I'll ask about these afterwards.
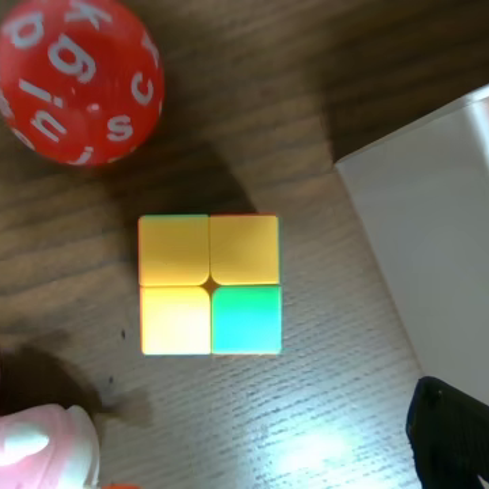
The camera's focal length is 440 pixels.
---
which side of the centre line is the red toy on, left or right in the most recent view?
left
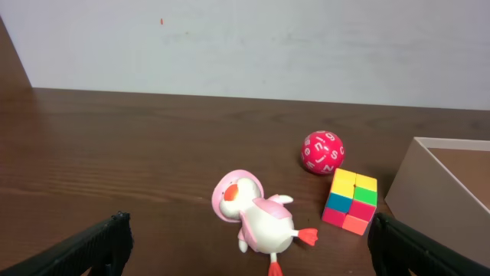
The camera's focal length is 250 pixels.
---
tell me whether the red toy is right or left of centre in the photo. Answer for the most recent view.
right
